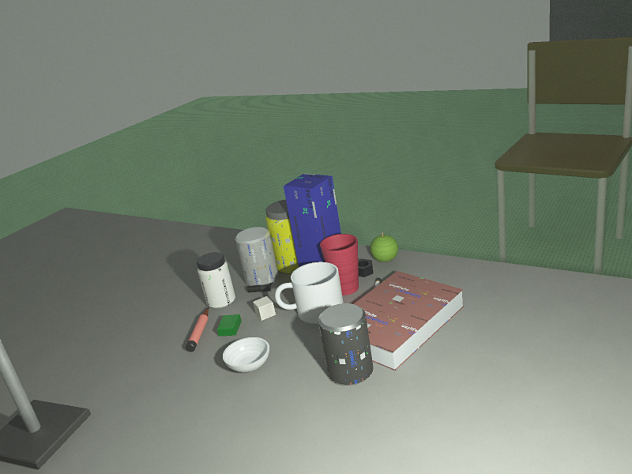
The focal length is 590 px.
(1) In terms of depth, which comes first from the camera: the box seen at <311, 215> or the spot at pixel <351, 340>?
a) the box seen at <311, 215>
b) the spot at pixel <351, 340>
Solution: b
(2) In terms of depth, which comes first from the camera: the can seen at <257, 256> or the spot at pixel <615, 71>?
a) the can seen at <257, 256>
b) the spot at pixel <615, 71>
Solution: a
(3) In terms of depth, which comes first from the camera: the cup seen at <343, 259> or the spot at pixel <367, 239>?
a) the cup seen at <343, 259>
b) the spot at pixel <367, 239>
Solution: a
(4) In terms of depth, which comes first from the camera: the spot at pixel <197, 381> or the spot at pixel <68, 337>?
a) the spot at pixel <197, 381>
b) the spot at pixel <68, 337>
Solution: a
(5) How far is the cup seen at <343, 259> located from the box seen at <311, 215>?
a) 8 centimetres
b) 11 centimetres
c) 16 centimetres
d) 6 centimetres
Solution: b
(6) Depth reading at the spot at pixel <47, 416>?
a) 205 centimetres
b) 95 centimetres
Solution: b
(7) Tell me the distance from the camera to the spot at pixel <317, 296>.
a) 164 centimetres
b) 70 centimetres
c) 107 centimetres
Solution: c
